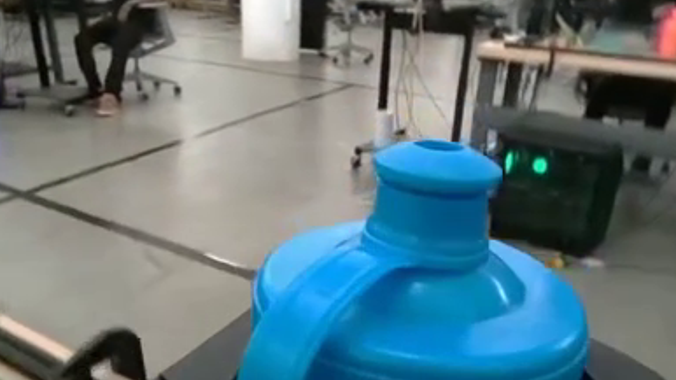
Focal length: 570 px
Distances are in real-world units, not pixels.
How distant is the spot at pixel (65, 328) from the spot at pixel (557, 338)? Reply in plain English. Around 2.14 metres.
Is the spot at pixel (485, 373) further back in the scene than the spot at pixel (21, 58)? no
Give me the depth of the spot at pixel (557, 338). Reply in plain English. Depth: 0.07 metres.
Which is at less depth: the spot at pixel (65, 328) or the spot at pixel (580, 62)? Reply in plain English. I'd say the spot at pixel (65, 328).
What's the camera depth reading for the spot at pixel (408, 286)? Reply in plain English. Looks like 0.07 metres.
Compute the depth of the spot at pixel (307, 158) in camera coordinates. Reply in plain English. 3.60 metres from the camera.
